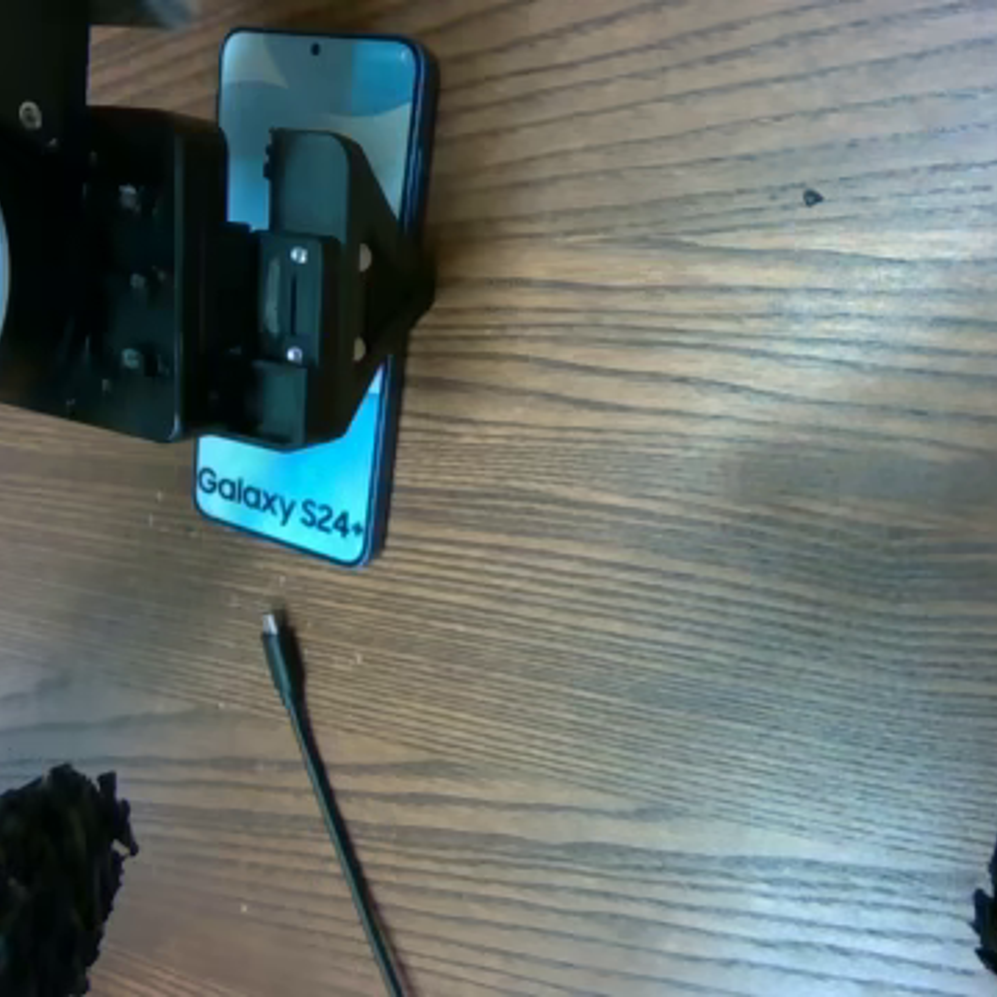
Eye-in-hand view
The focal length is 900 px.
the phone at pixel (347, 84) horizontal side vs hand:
Left.
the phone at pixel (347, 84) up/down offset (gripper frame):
Up by 7.2 cm.
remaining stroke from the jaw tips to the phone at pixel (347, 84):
21.2 cm.
